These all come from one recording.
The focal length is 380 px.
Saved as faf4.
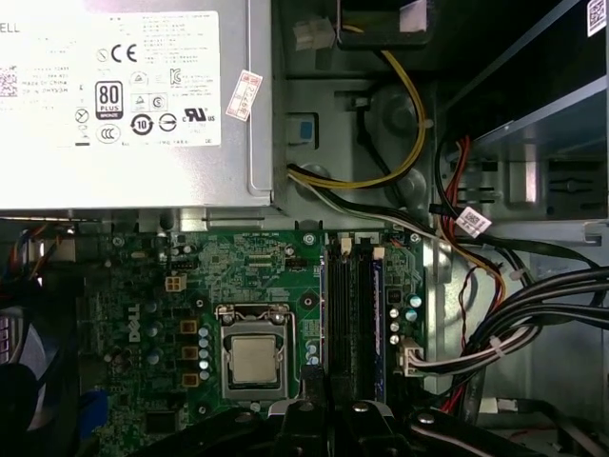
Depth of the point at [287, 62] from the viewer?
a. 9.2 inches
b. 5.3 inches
a. 9.2 inches
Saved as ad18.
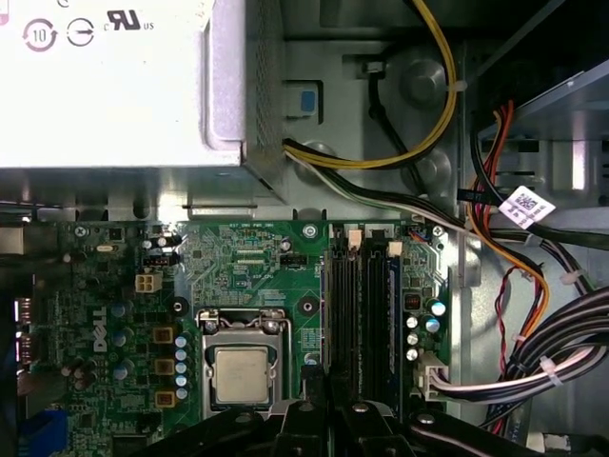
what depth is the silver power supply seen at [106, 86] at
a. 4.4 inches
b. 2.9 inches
b. 2.9 inches
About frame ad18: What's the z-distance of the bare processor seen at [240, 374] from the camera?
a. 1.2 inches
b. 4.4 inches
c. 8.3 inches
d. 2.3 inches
c. 8.3 inches
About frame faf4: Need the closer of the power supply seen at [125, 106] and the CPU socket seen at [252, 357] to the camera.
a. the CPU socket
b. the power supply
b. the power supply
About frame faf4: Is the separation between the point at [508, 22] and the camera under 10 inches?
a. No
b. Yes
b. Yes
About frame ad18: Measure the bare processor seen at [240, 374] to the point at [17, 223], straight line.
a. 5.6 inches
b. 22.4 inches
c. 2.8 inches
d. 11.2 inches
a. 5.6 inches
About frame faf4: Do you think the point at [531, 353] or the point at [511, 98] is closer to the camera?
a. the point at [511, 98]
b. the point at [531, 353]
a. the point at [511, 98]
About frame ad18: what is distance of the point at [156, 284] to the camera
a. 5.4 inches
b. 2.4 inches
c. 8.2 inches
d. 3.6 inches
c. 8.2 inches
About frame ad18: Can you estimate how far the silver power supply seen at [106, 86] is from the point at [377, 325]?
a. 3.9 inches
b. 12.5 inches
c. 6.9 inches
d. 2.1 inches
c. 6.9 inches
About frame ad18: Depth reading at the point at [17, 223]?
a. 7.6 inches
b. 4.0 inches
a. 7.6 inches
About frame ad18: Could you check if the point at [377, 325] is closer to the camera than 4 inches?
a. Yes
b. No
b. No
